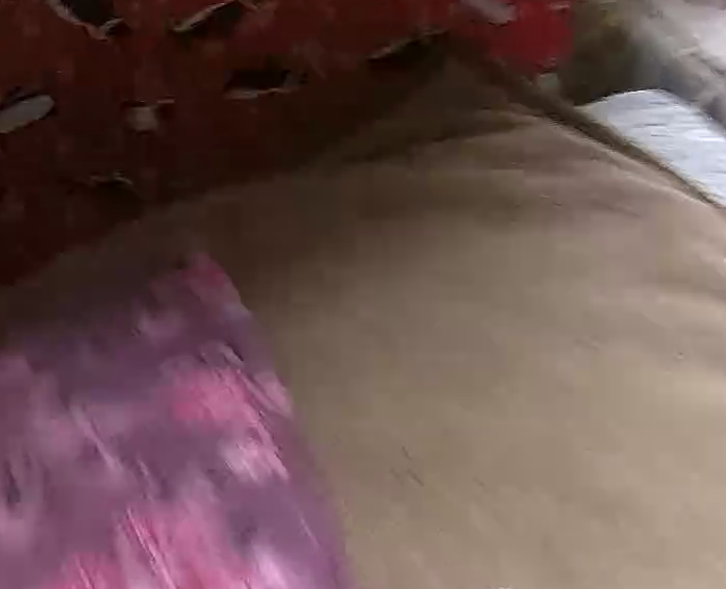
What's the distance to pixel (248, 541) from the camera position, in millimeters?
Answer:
About 155 mm from the camera.
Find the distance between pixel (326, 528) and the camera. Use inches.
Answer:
Close to 6.5 in.
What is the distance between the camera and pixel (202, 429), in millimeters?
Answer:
Maybe 184 mm.
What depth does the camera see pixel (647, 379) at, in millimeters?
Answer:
Approximately 196 mm.
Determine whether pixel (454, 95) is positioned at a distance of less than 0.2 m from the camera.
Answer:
No
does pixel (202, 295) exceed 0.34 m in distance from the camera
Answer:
No
